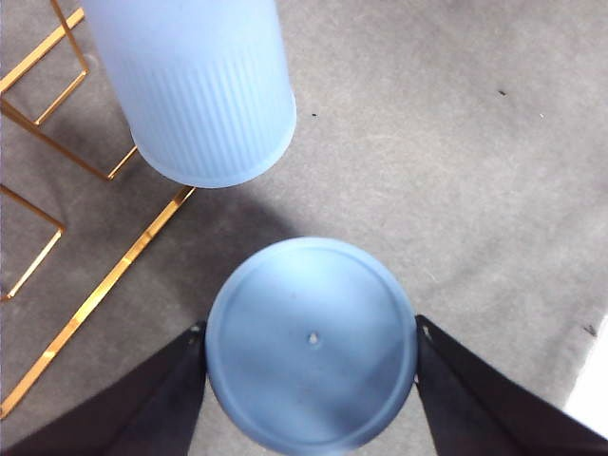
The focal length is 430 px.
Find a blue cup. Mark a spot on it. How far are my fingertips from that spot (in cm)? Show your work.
Where the fingertips would meet: pixel (314, 332), depth ≈ 12.3 cm
Blue cup: pixel (197, 66), depth ≈ 14.6 cm
Forward = object depth - fingertip depth = 14.6 - 12.3 = 2.3 cm
Right of the fingertips ≈ -3.9 cm
Down from the fingertips ≈ -8.4 cm
Distance = √(forward² + right² + down²) = √(2.3² + (-3.9)² + (-8.4)²) = 9.5 cm
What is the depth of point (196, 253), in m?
0.244
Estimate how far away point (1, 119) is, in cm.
25.1
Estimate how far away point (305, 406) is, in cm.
10.8
